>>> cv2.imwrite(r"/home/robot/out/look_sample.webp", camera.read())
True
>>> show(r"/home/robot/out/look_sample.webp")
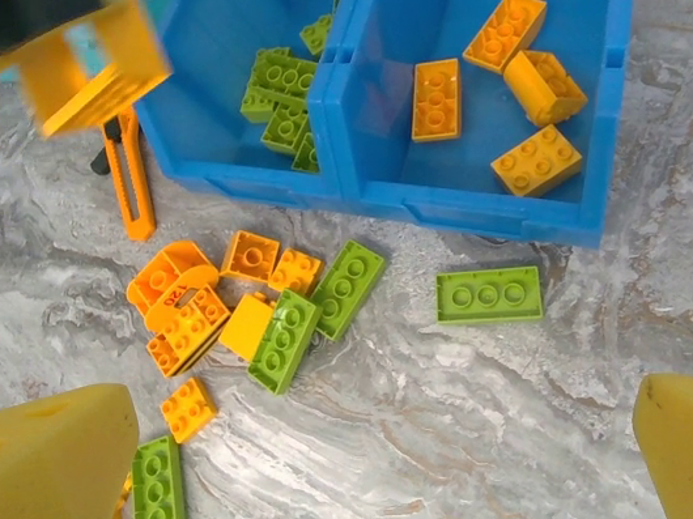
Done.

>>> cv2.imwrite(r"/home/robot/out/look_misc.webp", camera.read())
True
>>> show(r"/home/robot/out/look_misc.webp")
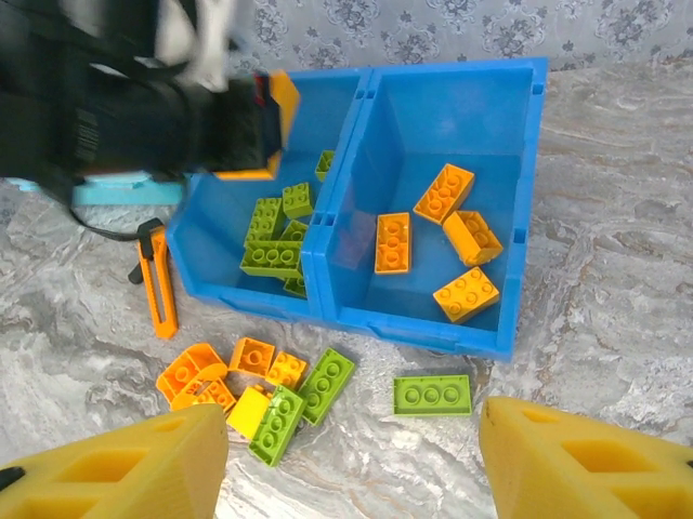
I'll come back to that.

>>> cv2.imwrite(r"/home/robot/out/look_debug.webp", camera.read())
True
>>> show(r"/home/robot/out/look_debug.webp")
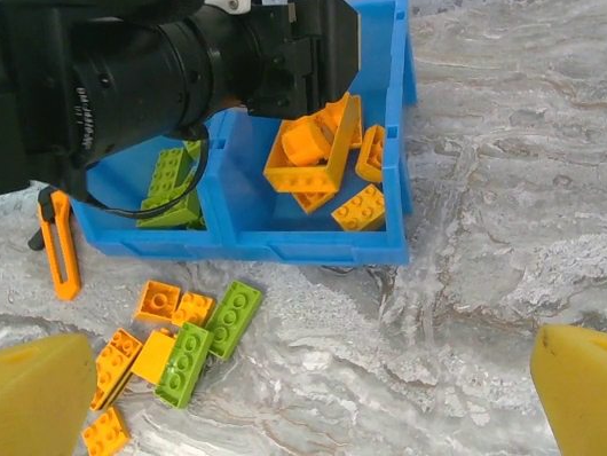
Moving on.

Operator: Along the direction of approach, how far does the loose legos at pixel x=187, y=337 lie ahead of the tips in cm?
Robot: roughly 22.0 cm
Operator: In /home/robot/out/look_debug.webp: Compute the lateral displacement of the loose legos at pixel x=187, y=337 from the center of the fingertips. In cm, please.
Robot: left by 10.4 cm
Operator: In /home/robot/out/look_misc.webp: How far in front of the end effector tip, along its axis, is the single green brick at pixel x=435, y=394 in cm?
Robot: roughly 20.0 cm
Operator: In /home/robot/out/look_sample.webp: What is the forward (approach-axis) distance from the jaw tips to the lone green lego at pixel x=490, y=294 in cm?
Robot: roughly 19.5 cm
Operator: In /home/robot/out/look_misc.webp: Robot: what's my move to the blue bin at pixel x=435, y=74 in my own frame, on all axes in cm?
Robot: right by 7.8 cm, up by 6.2 cm and forward by 34.3 cm
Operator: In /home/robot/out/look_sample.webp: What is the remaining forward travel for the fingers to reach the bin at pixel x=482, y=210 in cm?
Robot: roughly 19.4 cm
